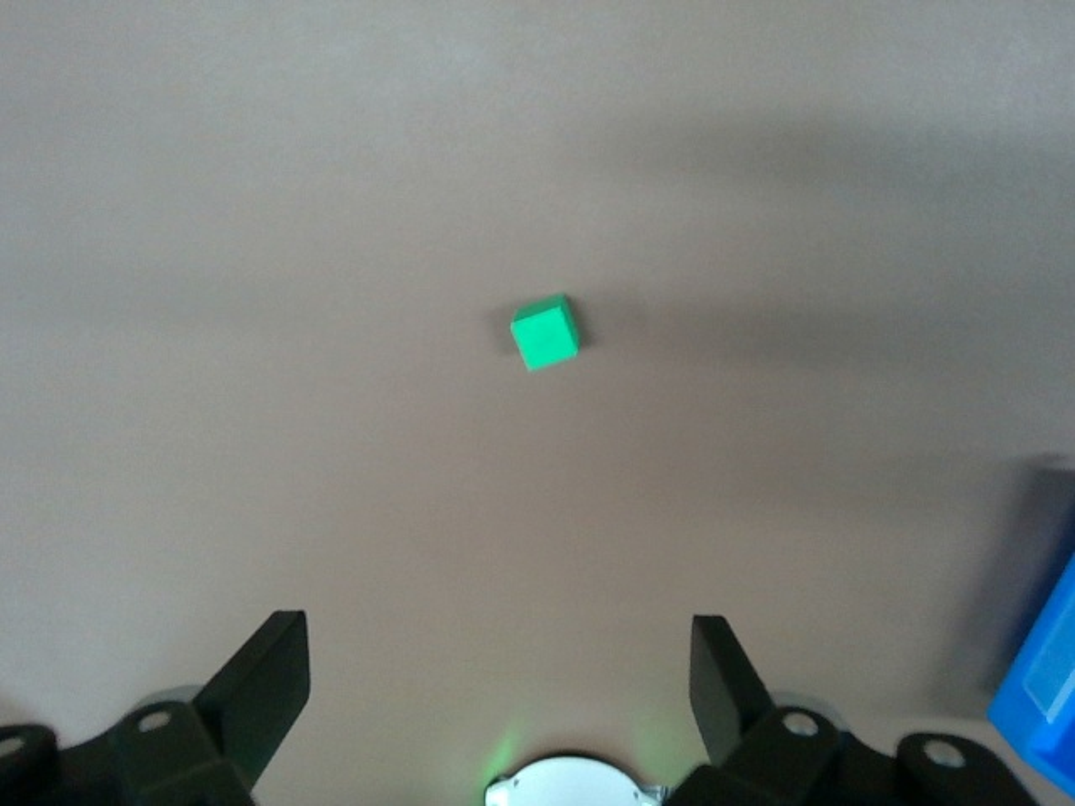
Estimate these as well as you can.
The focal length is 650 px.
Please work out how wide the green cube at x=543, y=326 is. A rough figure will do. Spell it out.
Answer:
thirty-nine millimetres
